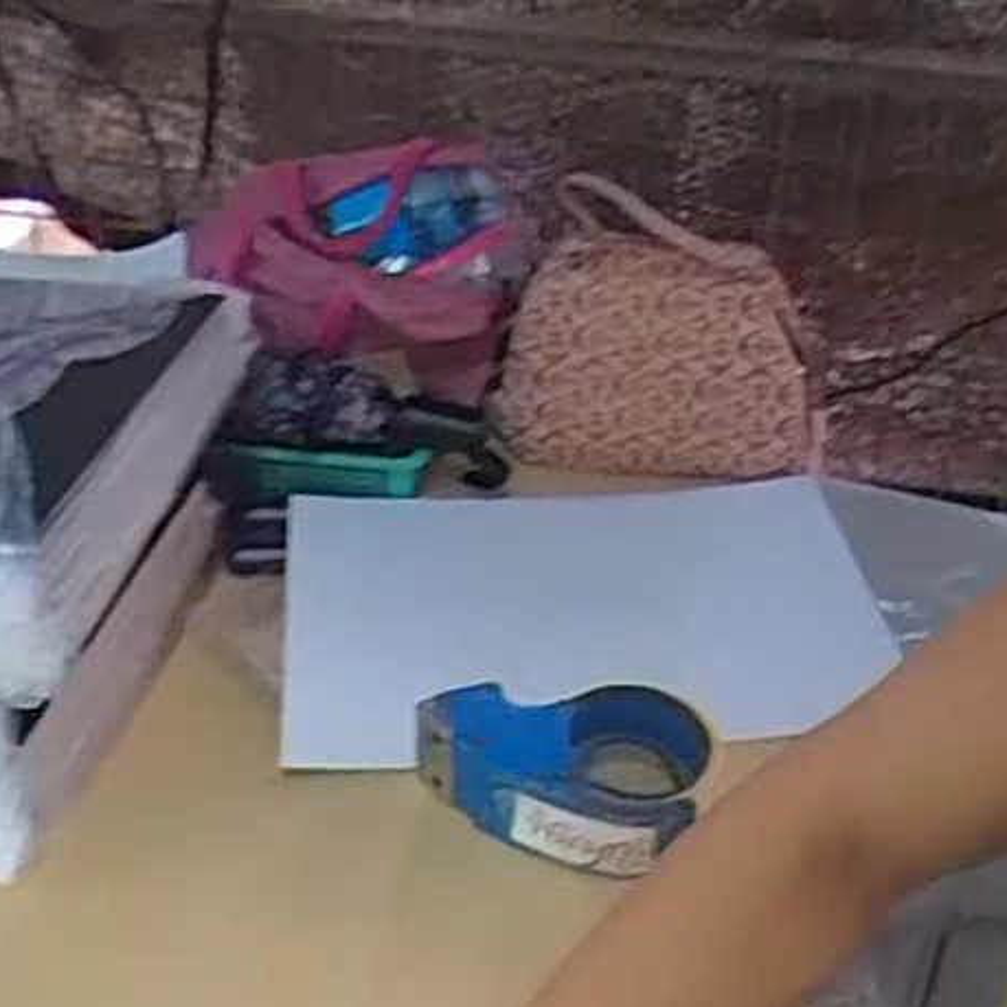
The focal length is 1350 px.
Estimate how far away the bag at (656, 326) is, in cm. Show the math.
Opposite edges: (488, 408), (824, 410)
True size: about 25.0 cm
Apparent size = sqrt((824 - 488)^2 + (410 - 408)^2) = 336 px
Depth = focal length * true size / apparent size = 1350 * 25.0 / 336 = 100.4 cm
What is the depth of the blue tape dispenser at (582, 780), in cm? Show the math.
Opposite edges: (416, 763), (708, 767)
True size: about 15.8 cm
Apparent size = sqrt((708 - 416)^2 + (767 - 763)^2) = 292 px
Depth = focal length * true size / apparent size = 1350 * 15.8 / 292 = 73.0 cm
